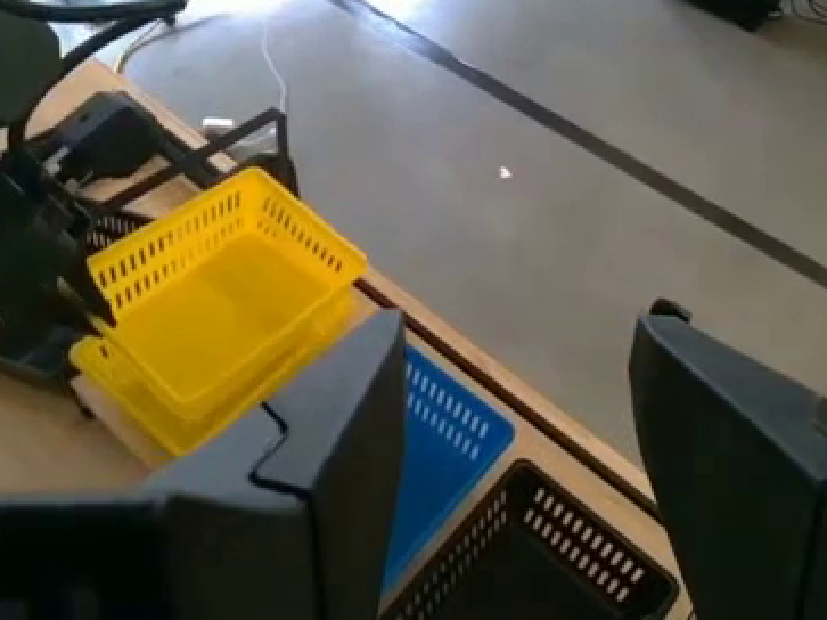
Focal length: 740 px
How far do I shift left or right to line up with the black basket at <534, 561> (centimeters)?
4.1 cm right

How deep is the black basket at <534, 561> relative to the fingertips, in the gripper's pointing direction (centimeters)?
27.2 cm

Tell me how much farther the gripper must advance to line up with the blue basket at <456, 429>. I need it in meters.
0.322 m

